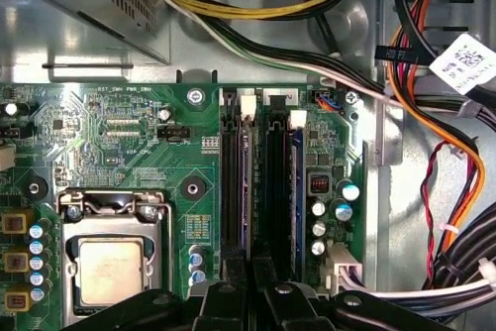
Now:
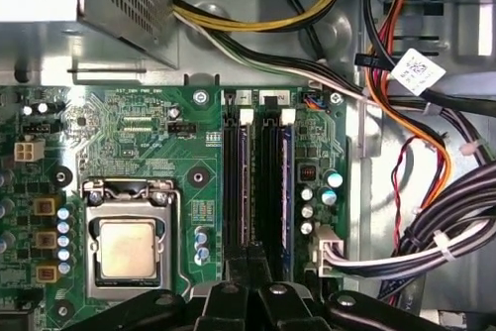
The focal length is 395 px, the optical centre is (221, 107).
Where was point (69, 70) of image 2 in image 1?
[45, 66]
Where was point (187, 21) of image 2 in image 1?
[180, 7]
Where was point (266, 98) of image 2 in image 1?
[272, 98]
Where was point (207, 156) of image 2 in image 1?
[203, 164]
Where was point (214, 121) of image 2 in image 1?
[211, 124]
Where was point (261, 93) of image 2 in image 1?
[266, 92]
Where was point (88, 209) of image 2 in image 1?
[65, 226]
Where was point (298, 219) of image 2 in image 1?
[309, 238]
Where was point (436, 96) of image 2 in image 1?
[487, 95]
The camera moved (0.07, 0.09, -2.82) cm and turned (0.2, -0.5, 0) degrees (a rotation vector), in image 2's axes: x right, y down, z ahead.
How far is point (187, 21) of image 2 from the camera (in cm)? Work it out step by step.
Same point in image 1: (180, 7)
Lens distortion: small
Without the rotation = (180, 7) rotated by (-0.2, 0.5, 0) degrees = (184, 9)
Disparity in y = 9 − 21 = -12 px
Pixels from centre = 9 − 107 = -98 px
Depth = (focal length × move down − pixels from centre × move ahead) / disparity = (395 × 0.09 − (-98) × (-2.82)) / (-12) = (35.55 − 276.36) / (-12) = -240.81 / (-12) = 20.1 cm
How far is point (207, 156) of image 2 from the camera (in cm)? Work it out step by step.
Same point in image 1: (203, 164)
Lens distortion: small
Without the rotation = (203, 164) rotated by (-0.2, 0.5, 0) degrees = (206, 165)
Disparity in y = 165 − 156 = 9 px, too small to triangulate
Depth ≈ 21.3 cm
